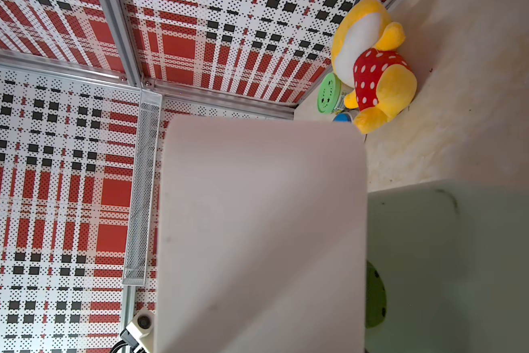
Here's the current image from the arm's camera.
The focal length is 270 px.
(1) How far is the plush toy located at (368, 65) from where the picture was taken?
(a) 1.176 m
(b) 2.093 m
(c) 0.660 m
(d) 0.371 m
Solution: d
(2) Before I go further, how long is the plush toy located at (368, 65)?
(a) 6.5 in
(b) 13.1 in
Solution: a
